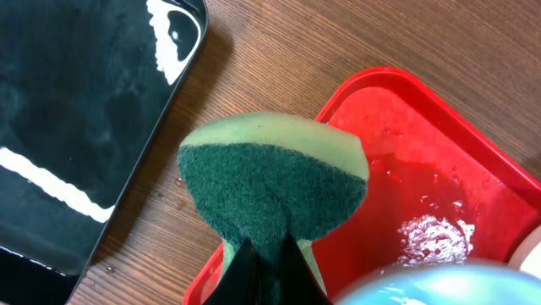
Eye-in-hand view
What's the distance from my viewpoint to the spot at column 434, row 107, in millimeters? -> Roughly 228 mm
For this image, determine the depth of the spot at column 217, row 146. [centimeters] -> Roughly 8.5 cm
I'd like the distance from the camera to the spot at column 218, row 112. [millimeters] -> Roughly 233 mm
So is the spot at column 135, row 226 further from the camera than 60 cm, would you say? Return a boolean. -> False
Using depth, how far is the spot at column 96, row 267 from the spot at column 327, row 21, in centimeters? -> Roughly 29.8 cm
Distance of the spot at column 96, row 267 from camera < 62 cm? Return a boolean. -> True
